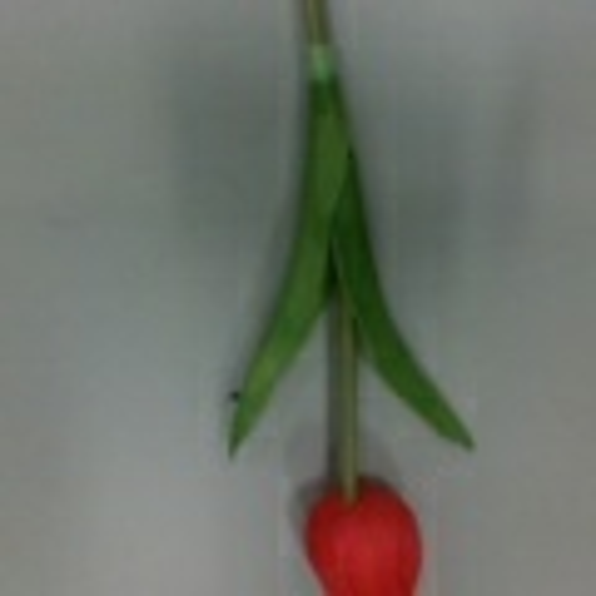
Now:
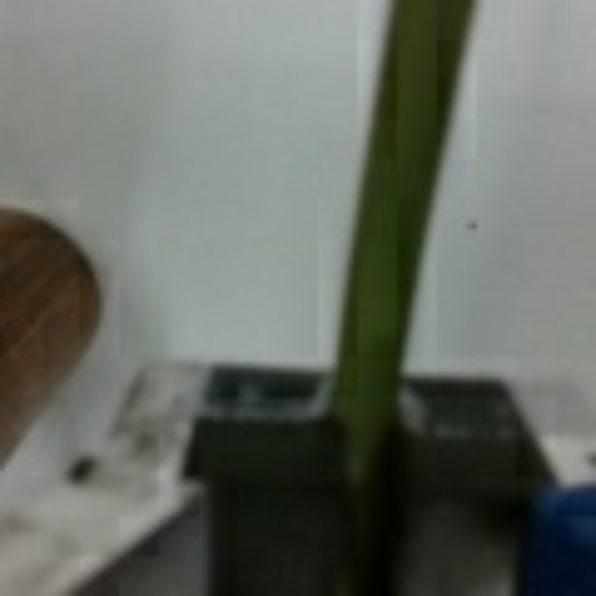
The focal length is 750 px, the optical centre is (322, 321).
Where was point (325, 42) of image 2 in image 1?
out of view
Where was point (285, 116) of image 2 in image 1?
out of view
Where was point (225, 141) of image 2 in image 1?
out of view
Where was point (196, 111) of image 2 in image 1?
out of view
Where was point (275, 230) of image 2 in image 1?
out of view
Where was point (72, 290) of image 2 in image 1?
out of view
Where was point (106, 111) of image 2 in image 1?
out of view
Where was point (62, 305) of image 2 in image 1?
out of view
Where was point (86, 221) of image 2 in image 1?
out of view
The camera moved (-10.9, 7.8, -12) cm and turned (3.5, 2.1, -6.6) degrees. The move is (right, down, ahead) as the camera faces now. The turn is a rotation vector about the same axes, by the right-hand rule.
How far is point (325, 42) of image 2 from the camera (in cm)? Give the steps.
Same point in image 1: out of view, so can't triangulate
Depth ≈ 32.5 cm
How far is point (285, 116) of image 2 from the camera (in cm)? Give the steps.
Same point in image 1: out of view, so can't triangulate
Depth ≈ 33.6 cm
